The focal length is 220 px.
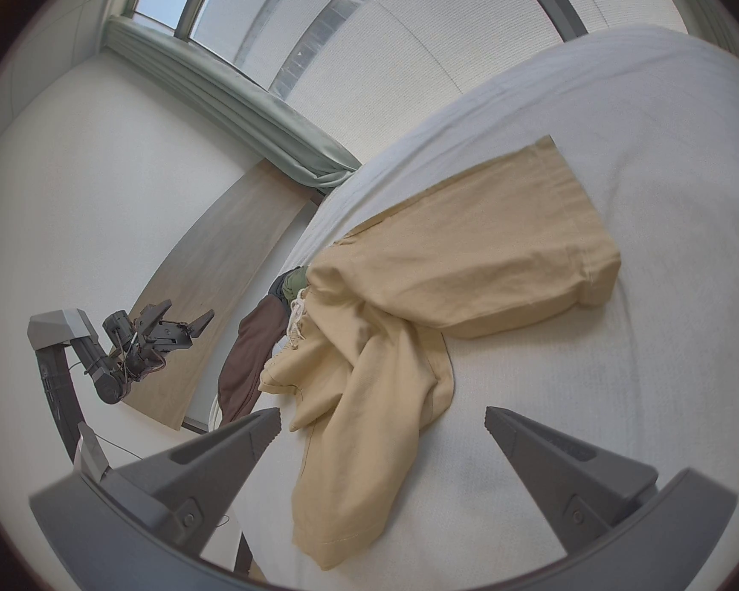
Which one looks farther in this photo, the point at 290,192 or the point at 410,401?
the point at 290,192

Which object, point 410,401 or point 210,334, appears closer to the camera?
point 410,401

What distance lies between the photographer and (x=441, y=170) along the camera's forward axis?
1.142ft

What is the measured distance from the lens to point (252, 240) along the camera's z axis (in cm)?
103.7

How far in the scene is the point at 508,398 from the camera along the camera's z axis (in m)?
0.111

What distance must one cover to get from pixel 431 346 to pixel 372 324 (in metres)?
0.070

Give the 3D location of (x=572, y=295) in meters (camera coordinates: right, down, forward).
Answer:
(0.110, 0.000, 0.093)

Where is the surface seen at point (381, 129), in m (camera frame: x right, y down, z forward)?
(0.054, -0.909, 1.041)

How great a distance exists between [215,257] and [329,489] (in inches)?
43.09

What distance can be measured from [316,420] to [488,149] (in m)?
0.444

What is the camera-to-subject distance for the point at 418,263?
0.681ft

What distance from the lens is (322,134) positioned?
1074mm

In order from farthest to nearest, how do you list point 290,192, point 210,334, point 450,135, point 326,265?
point 290,192 → point 210,334 → point 450,135 → point 326,265

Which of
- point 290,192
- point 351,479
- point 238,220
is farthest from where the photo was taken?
point 290,192

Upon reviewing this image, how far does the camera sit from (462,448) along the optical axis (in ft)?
0.376

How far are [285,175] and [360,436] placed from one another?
4.815ft

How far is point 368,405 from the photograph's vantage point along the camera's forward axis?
0.148 metres

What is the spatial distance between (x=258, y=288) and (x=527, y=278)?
1.124m

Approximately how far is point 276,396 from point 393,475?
31.7 cm

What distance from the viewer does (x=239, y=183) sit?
104.9 centimetres

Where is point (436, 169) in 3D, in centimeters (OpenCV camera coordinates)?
(12.4, -23.8, 37.0)

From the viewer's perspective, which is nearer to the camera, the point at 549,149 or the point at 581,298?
the point at 581,298

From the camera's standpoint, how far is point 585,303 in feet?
0.306
